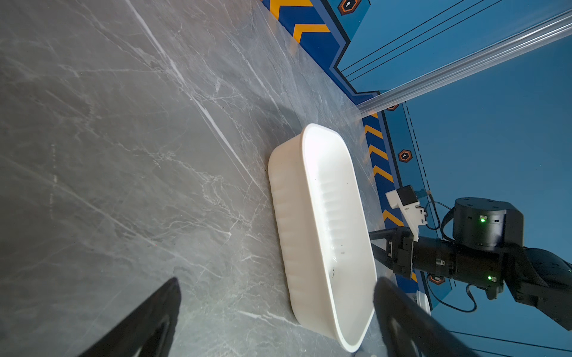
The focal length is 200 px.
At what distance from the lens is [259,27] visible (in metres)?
0.326

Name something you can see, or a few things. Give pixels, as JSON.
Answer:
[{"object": "white bin", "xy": [324, 232]}]

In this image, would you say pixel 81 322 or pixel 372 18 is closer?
pixel 81 322

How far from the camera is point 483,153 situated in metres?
0.618

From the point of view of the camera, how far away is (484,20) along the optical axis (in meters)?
0.504

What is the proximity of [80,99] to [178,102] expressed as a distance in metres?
0.067

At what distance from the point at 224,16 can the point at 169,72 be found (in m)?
0.136

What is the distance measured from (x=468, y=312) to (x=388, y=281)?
0.794 meters

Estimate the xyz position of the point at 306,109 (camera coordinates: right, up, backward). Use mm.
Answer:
(52, 124, -400)

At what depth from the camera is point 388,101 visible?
772 millimetres

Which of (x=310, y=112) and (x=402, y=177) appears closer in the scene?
(x=310, y=112)

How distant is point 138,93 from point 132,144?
4.0cm

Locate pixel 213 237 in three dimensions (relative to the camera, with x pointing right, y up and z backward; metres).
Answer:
(-0.061, -0.053, -0.184)

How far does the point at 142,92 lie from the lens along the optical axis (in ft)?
0.533

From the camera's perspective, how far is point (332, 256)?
35.0 centimetres

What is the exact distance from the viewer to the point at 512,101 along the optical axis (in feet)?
1.923

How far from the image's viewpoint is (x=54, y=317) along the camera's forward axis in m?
0.104
